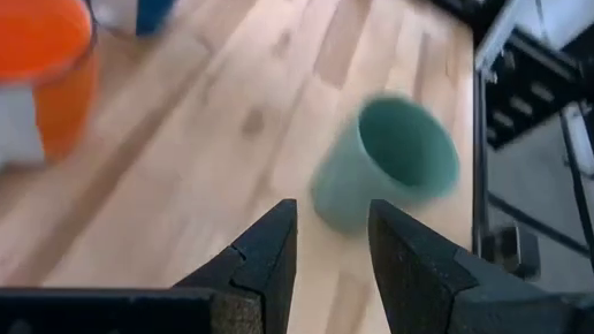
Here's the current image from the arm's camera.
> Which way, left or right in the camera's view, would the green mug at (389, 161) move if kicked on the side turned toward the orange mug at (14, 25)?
right
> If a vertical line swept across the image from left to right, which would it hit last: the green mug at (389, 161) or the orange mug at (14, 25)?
the green mug
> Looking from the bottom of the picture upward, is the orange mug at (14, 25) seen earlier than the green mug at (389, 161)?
no
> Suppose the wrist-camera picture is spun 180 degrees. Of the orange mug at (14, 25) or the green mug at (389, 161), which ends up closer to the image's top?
the green mug
